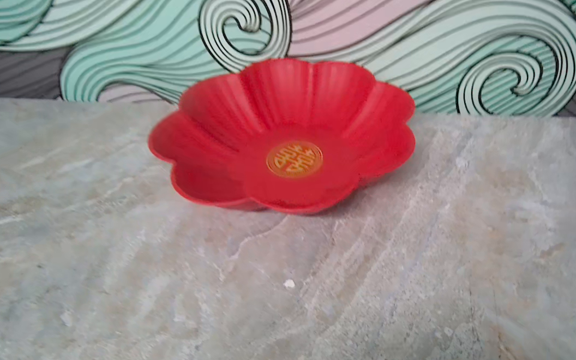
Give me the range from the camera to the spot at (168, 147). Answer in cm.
About 36.5 centimetres
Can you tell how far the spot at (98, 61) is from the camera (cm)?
About 54.6 centimetres
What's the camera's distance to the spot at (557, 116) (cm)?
About 44.1 centimetres
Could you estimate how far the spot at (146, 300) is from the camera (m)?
About 0.299 metres
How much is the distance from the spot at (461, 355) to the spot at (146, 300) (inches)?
About 9.5 inches
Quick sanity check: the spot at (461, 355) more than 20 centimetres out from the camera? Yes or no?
Yes
